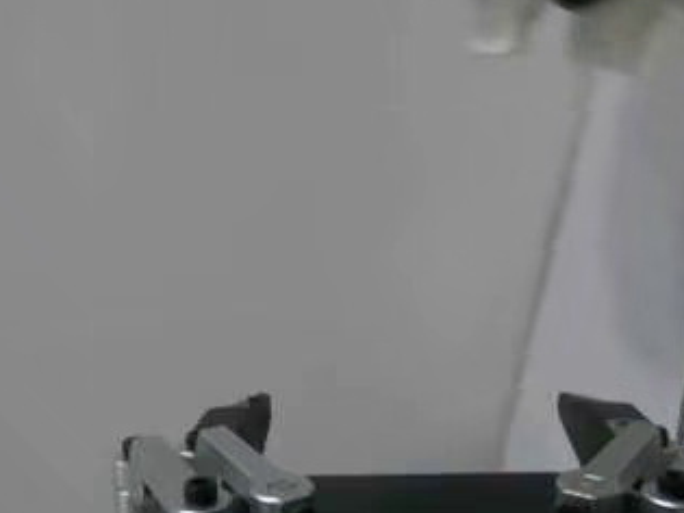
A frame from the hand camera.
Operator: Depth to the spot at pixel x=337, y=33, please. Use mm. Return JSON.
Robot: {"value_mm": 674}
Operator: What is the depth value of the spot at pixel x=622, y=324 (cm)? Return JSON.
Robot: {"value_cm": 56.0}
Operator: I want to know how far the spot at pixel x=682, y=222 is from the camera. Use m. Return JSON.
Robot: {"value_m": 0.496}
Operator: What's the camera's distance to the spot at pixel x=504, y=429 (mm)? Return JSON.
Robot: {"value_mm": 785}
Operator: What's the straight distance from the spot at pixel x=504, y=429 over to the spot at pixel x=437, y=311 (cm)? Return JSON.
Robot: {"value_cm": 15.9}
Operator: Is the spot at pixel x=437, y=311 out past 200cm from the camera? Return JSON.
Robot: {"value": false}
